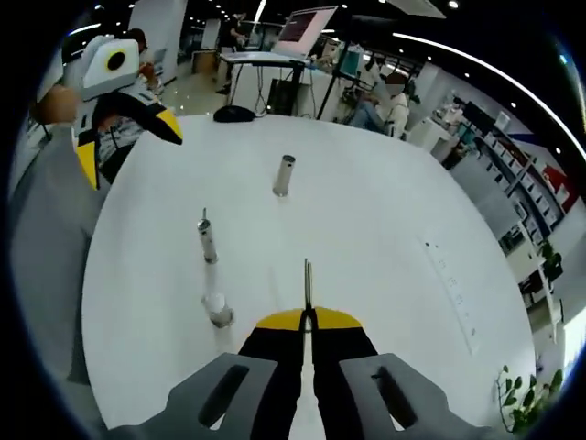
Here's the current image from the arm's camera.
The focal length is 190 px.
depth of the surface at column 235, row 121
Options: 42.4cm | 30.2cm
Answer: 42.4cm
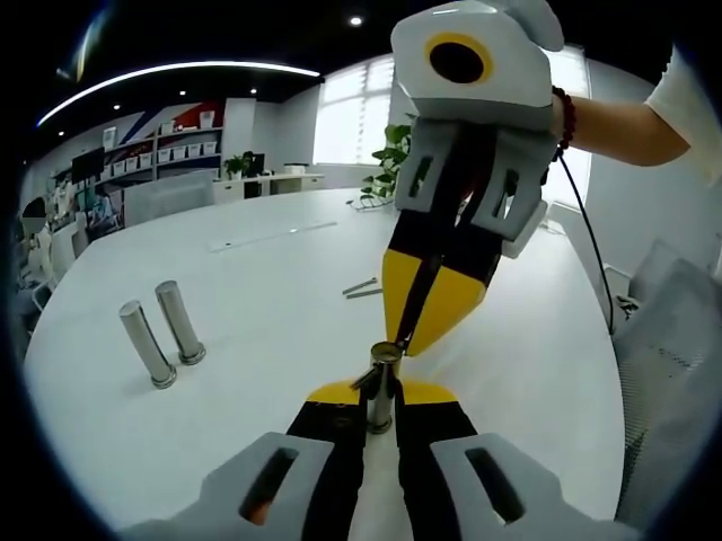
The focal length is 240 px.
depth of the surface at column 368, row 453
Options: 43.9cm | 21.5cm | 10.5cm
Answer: 10.5cm
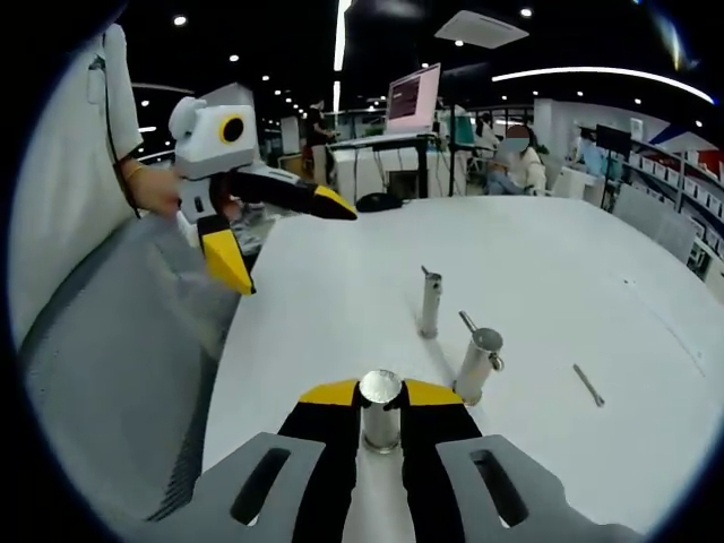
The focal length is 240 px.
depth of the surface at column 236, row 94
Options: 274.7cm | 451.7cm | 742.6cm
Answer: 274.7cm
